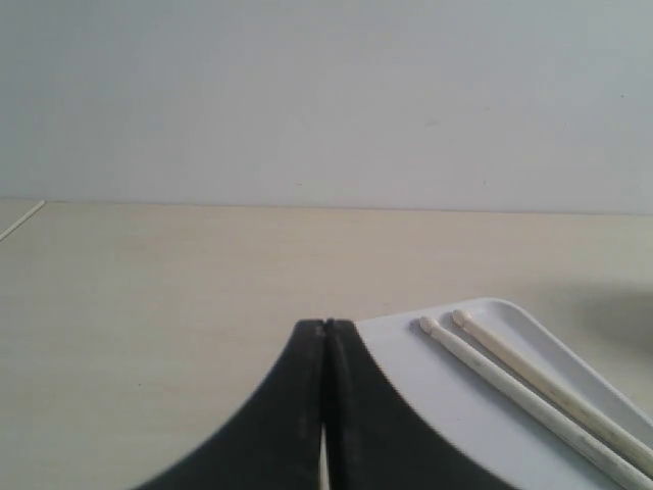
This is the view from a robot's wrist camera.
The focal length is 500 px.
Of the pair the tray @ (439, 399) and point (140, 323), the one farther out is point (140, 323).
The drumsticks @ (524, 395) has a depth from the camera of thirty-eight centimetres.
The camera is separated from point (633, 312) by forty-nine centimetres.
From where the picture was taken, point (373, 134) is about sixty-one centimetres away.
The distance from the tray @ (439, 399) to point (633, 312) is twenty-four centimetres.
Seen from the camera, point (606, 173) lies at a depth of sixty-six centimetres.
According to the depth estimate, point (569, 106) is sixty-one centimetres from the camera.
